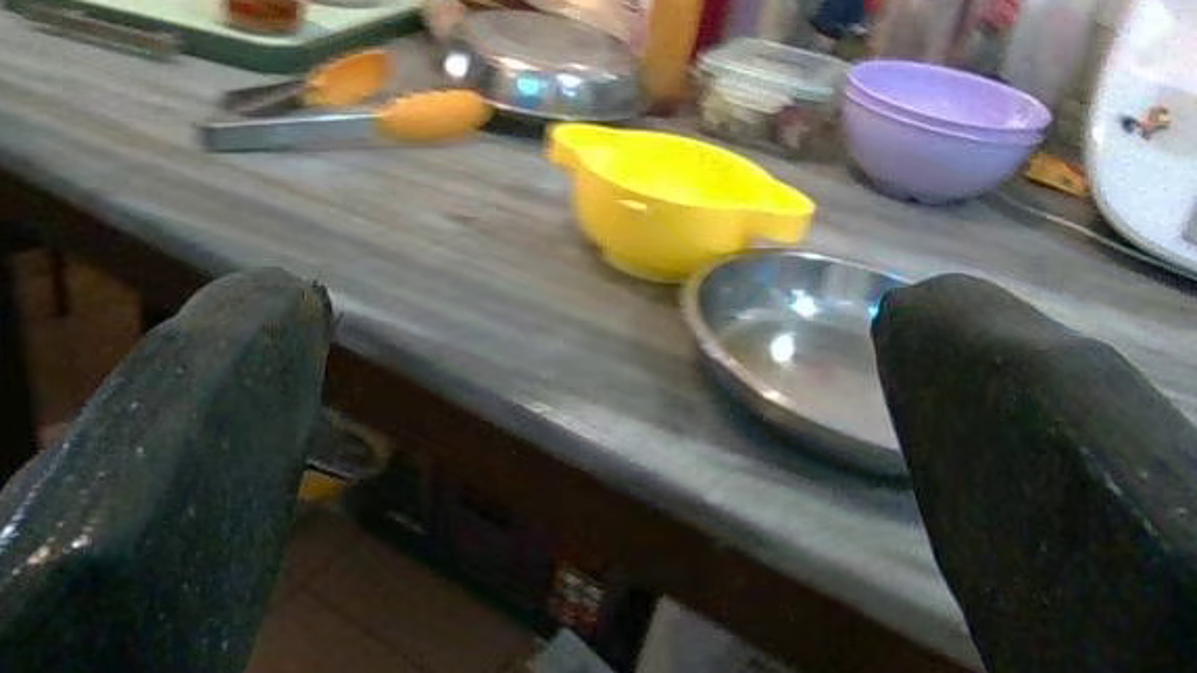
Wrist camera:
Operator: Where along the depth axis is the yellow bowl, counting from the camera? Report lengths in centimetres. Tell me briefly.
Robot: 40.8 cm.
Operator: 20 cm of clearance, enough for the yellow bowl? True or false?
Robot: True
